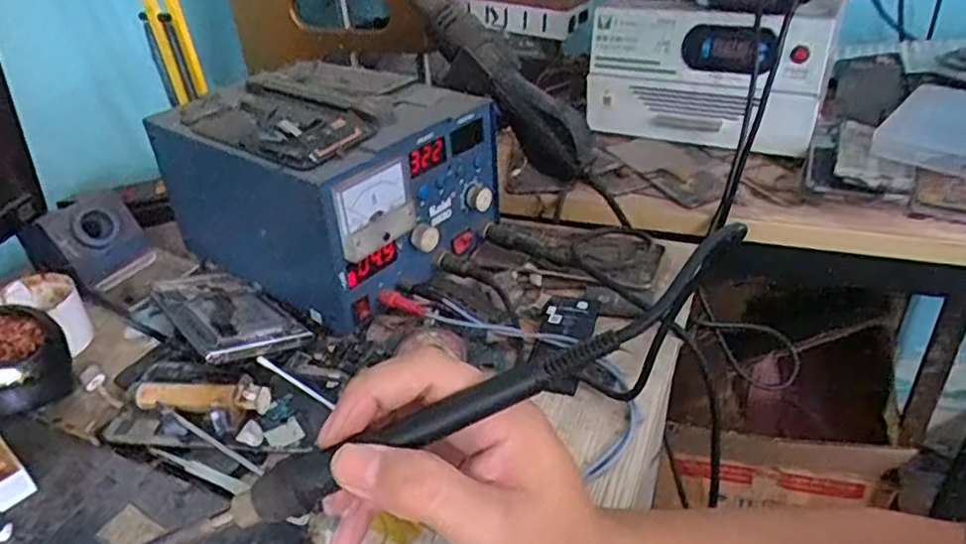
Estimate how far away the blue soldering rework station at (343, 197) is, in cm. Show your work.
Edges: (144, 123), (500, 123)
Actual size ≈ 29.9 cm
Size in pixels = 500 − 144 = 356 px
Focal length ≈ 680 px
Distance from the camera = focal length × actual size / size in pixels = 680 × 29.9 / 356 = 57.1 cm
